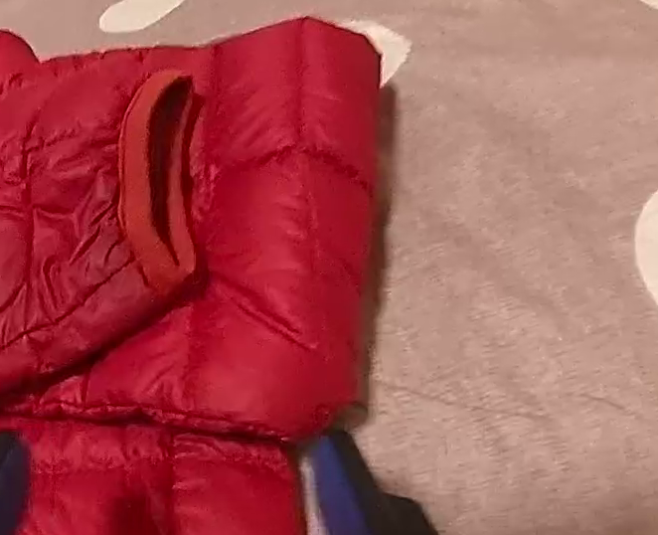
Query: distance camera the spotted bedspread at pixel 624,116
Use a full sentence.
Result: Relative to the camera, the spotted bedspread at pixel 624,116 sits at a depth of 20.5 centimeters.
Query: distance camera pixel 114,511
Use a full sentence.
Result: Relative to the camera, pixel 114,511 sits at a depth of 13.1 centimeters.
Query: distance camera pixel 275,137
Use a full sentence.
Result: Relative to the camera, pixel 275,137 sits at a depth of 17.6 centimeters.
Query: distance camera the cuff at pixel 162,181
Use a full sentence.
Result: Relative to the camera, the cuff at pixel 162,181 sits at a depth of 16.9 centimeters.
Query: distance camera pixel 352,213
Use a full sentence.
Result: Relative to the camera, pixel 352,213 sits at a depth of 17.2 centimeters.
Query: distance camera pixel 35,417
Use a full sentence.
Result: Relative to the camera, pixel 35,417 sits at a depth of 15.2 centimeters.
